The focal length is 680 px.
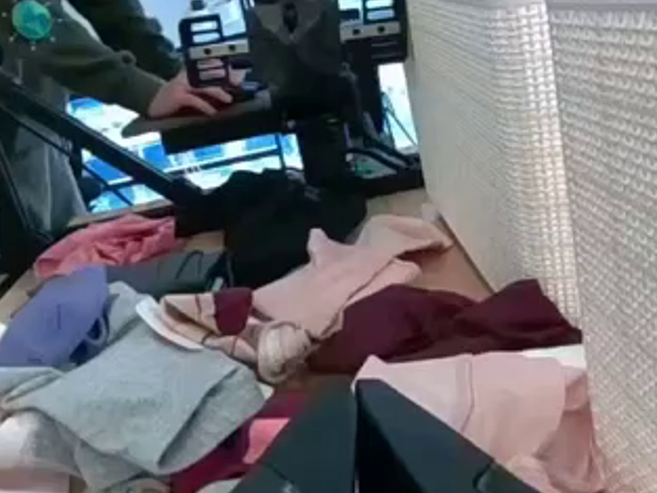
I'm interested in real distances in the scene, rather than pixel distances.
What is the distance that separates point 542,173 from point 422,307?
0.362 ft

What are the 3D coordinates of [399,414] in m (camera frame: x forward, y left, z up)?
(0.089, -0.009, -0.022)

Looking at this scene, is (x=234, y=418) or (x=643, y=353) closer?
(x=643, y=353)

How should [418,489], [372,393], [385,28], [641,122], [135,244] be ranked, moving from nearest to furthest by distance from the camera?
[418,489]
[372,393]
[641,122]
[385,28]
[135,244]

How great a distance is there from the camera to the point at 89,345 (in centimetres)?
42.6

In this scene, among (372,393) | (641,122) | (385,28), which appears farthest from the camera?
(385,28)

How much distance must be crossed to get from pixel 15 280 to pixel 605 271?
0.71m

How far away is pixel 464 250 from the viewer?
21.44 inches

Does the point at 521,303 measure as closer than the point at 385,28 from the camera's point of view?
Yes

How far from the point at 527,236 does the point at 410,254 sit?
0.582ft

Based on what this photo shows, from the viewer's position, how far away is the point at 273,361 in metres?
0.43

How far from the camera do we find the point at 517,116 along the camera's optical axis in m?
0.38

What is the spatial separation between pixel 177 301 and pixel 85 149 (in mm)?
334

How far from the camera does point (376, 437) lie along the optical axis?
0.276 ft

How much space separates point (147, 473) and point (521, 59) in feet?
0.95

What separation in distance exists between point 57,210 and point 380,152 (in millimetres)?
392

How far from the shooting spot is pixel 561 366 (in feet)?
0.94

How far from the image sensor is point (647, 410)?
20.5cm

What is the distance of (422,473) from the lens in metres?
0.07

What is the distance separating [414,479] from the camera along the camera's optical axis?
0.07 meters

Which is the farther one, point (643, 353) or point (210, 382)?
point (210, 382)

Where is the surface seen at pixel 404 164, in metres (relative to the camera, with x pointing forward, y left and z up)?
(0.758, -0.082, 0.089)

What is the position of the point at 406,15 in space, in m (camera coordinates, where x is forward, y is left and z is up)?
(0.536, -0.059, 0.176)
